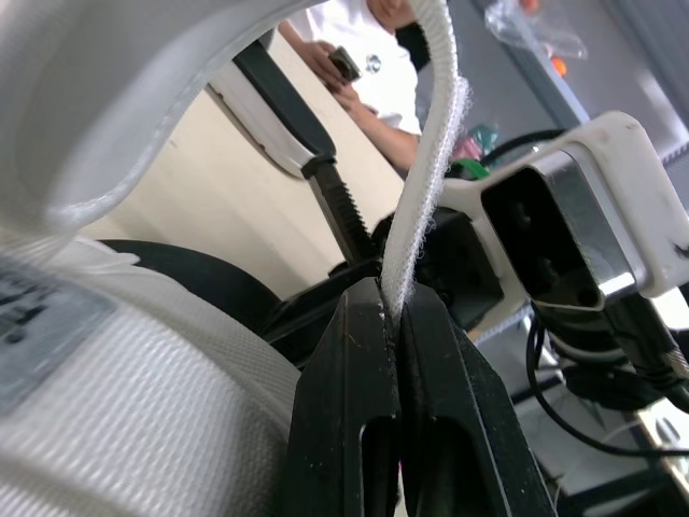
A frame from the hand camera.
- what is distance of the spot at pixel column 425, row 331 to the camera
- Somewhere near 2.8 inches.
- distance from camera to the spot at pixel column 572, row 268?
- Close to 4.4 inches.
- How far does the spot at pixel column 671, row 209 lie from the point of view of this shot?
- 4.0 inches from the camera.
